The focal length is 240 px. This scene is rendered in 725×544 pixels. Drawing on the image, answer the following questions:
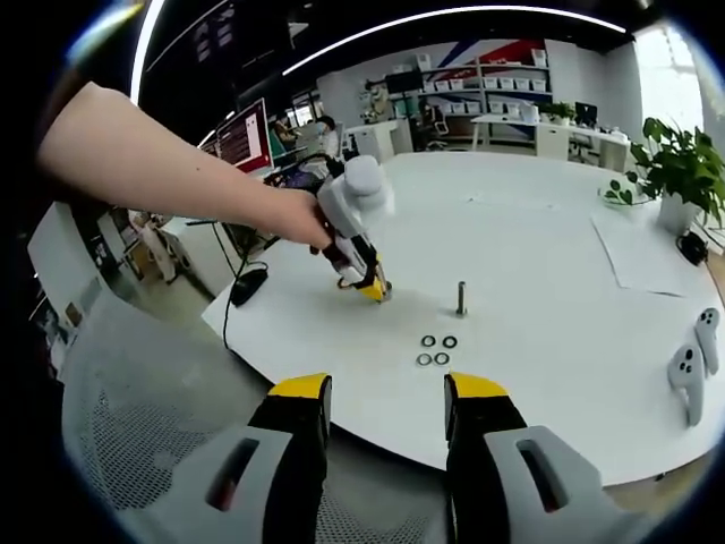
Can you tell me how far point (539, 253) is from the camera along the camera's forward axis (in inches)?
14.70

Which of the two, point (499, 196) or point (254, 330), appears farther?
point (499, 196)

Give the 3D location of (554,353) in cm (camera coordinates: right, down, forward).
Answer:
(22.2, 10.4, 23.0)

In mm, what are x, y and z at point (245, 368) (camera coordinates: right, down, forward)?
(-226, 166, 335)

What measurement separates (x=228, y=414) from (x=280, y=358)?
13.5cm

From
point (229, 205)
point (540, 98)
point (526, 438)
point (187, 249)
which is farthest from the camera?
point (540, 98)

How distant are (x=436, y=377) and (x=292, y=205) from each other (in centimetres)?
25.7

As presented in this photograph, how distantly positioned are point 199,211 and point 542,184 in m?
0.845

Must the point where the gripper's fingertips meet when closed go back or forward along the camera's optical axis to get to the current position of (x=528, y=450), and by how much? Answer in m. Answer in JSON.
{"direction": "back", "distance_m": 0.082}

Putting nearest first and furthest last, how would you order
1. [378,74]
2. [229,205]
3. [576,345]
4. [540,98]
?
[229,205] → [576,345] → [540,98] → [378,74]

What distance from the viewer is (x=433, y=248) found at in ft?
1.502

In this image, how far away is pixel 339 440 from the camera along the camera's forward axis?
8.78 inches

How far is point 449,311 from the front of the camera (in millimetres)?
333

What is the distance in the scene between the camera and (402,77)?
3.017 meters

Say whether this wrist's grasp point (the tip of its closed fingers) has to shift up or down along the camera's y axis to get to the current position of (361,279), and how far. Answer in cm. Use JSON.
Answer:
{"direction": "up", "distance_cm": 4.4}

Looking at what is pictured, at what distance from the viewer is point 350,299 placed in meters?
0.398

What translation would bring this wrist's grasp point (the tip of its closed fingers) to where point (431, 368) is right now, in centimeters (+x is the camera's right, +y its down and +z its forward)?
(5.2, 6.4, 14.2)

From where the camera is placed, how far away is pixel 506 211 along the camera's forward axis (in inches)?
20.07

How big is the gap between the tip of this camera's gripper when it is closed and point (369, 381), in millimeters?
169

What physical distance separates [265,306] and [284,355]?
14.3cm

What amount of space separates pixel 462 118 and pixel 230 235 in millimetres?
5034

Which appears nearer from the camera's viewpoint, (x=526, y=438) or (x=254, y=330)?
(x=526, y=438)

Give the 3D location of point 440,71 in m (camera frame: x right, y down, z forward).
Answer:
(1.393, -4.527, 3.909)

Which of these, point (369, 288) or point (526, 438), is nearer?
point (526, 438)

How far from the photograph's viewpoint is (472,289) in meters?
0.352

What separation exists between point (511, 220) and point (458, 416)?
20.22 inches

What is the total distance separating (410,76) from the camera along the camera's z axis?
9.678 ft
